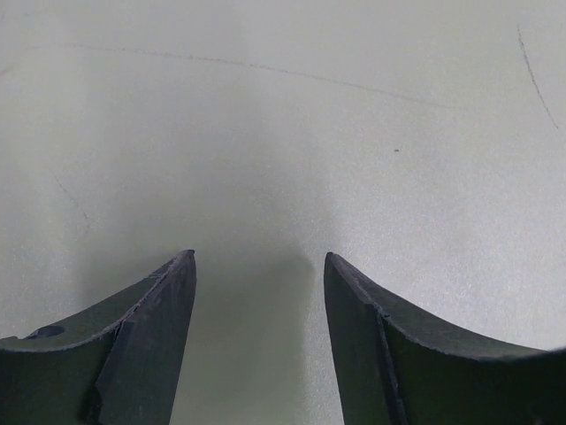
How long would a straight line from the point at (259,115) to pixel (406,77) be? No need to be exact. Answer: Roughly 0.07 meters.
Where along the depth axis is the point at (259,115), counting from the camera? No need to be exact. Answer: Roughly 0.17 meters.
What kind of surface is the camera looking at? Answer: Plain grey, scuffed surface
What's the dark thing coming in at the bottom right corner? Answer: It's a black gripper finger, most likely the robot's own.
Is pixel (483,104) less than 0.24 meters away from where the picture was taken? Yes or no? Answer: Yes.
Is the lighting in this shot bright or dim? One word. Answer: Dim
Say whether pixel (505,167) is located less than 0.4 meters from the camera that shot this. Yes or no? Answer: Yes.
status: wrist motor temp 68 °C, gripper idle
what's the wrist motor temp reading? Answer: 68 °C
